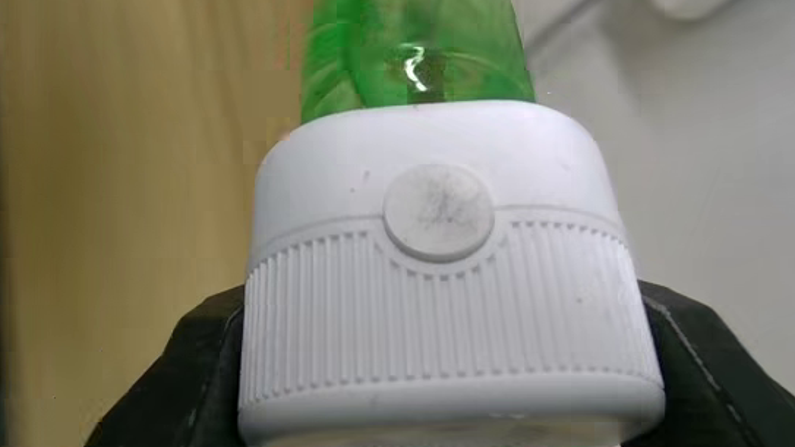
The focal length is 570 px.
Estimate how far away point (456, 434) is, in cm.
6.9
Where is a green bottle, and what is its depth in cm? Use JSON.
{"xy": [415, 28], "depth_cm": 10.0}
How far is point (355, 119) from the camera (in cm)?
7.5
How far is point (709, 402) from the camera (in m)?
0.062
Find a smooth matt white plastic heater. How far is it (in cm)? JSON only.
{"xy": [444, 318], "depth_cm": 6.3}
